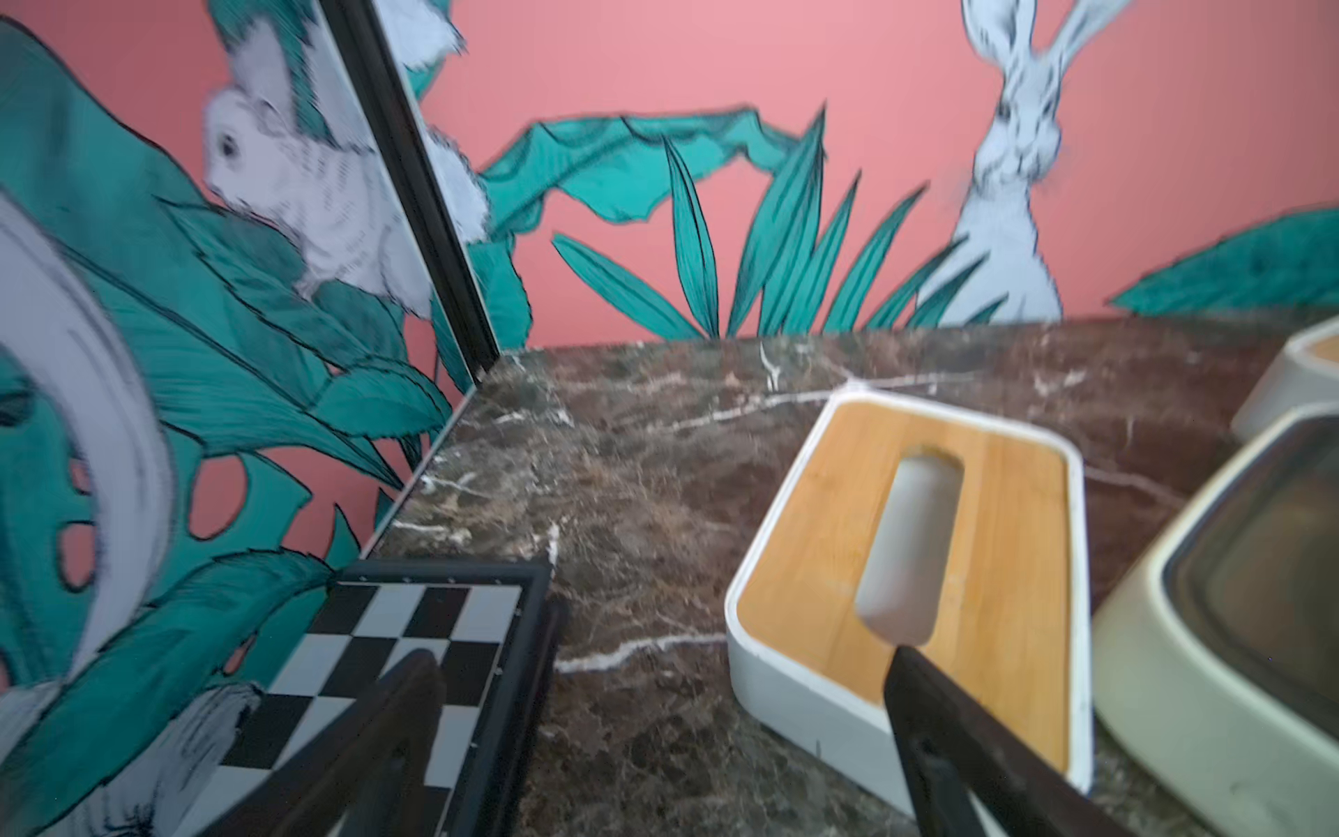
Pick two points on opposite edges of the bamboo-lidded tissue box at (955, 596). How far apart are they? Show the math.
True size: about 14.4 cm
Opposite edges: (725, 604), (1088, 592)
Size in pixels = sqrt((1088 - 725)^2 + (604 - 592)^2) = 363 px
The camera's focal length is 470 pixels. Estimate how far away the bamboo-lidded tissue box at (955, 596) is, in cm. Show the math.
Depth = focal length * true size / size in pixels = 470 * 14.4 / 363 = 18.6 cm
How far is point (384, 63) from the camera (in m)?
0.405
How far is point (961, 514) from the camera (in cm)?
22.5
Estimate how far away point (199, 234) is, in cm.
27.7
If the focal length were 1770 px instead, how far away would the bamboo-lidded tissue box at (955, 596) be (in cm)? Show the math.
Depth = focal length * true size / size in pixels = 1770 * 14.4 / 363 = 70.2 cm
